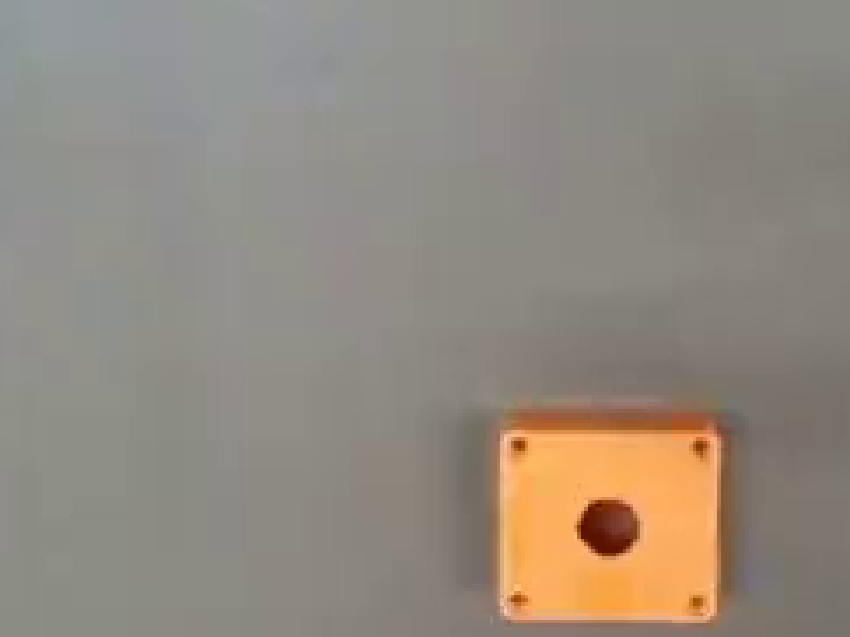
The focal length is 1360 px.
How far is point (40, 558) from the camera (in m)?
0.52
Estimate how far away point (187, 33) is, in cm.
47.3
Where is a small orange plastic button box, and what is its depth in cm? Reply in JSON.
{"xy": [610, 502], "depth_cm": 48.3}
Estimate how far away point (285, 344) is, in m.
0.50
